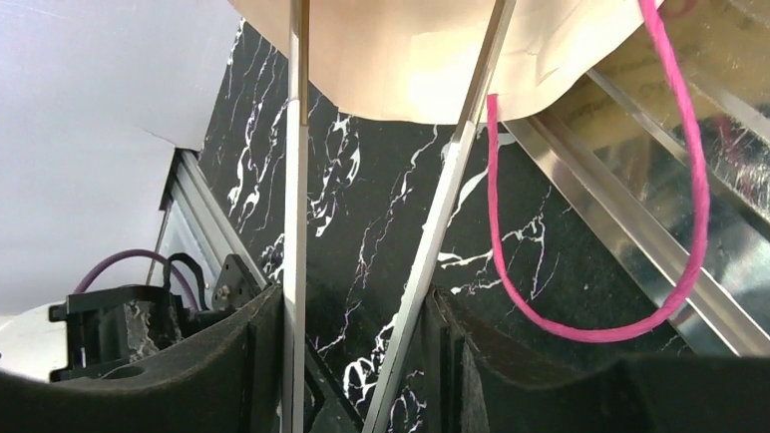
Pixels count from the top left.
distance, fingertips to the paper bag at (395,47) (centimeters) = 10.4
